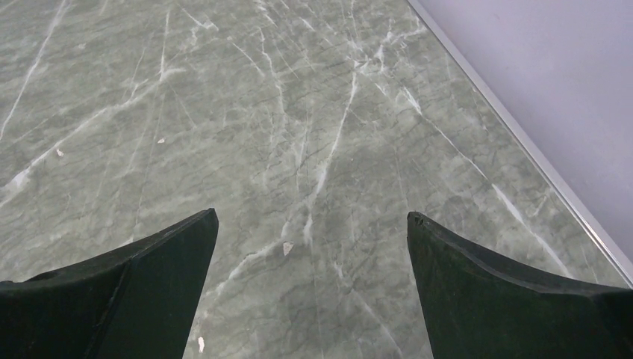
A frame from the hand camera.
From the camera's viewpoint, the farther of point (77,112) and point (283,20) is point (283,20).
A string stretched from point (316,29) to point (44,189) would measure 26.6 cm.
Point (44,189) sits 23.3 cm from the camera.
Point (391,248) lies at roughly 21.4 cm from the camera.
